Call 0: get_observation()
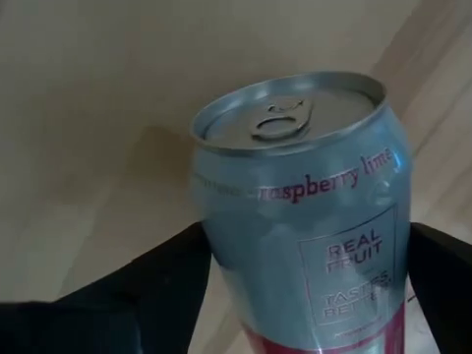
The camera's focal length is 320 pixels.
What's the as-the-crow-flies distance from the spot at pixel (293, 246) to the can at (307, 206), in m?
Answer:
0.010
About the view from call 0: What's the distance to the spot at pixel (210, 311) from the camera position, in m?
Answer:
0.146
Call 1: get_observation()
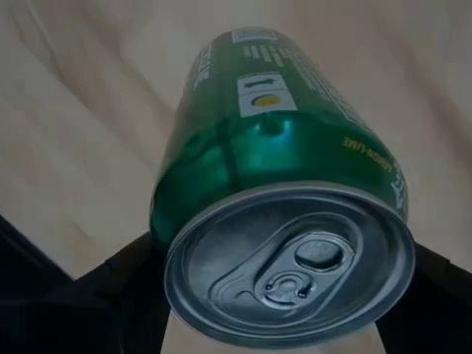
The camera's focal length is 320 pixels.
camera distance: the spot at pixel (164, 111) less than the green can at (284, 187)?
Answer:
No
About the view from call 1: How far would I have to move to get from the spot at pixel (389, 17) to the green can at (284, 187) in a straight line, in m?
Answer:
0.169
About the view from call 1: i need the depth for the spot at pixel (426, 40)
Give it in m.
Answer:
0.179
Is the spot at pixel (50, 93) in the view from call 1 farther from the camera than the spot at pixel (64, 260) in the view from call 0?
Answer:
Yes
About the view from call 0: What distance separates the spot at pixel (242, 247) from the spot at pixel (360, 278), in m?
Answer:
0.030
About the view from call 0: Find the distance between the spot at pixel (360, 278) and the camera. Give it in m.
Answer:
0.076
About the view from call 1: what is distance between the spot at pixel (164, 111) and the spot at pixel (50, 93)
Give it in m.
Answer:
0.089
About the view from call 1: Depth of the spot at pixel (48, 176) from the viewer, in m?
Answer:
0.266
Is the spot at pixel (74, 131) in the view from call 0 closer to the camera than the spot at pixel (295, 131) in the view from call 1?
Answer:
No
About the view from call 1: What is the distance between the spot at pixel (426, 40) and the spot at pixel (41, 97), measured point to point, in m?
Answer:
0.260
